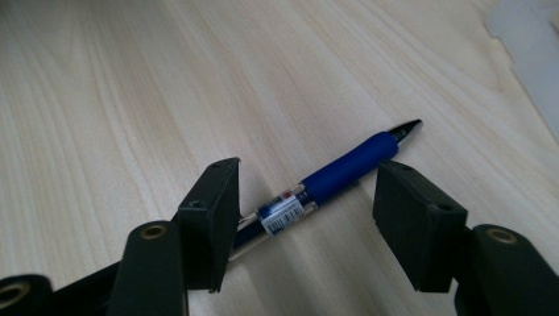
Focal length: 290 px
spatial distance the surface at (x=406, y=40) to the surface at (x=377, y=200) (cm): 8.8
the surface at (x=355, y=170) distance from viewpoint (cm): 10.7
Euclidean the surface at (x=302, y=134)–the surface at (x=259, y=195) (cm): 3.2
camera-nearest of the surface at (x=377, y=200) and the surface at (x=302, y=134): surface at (x=377, y=200)
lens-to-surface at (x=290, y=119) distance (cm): 12.8
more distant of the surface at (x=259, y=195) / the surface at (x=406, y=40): surface at (x=406, y=40)
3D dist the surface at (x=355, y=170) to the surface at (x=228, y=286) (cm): 6.3
